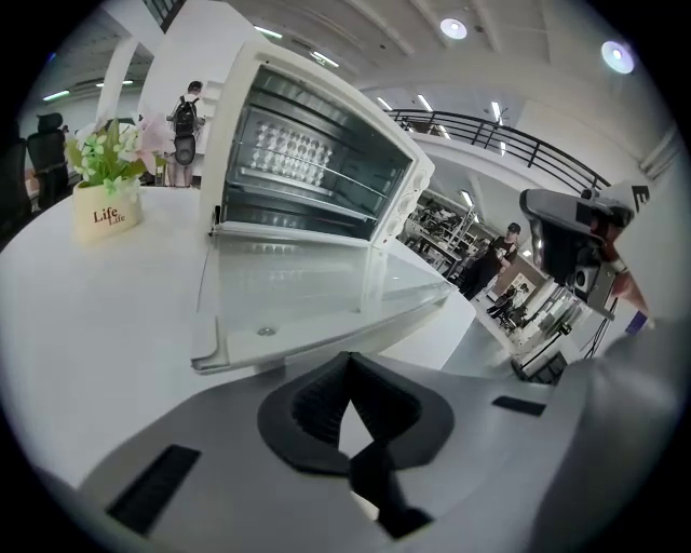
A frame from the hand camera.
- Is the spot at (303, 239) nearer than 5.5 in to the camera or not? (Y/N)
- N
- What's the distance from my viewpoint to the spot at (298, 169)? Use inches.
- about 15.5 in
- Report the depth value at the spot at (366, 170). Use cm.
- about 38.1 cm
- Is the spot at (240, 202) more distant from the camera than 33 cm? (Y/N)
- N
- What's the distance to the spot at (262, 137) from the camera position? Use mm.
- about 297 mm
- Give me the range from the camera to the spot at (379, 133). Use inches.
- about 8.6 in
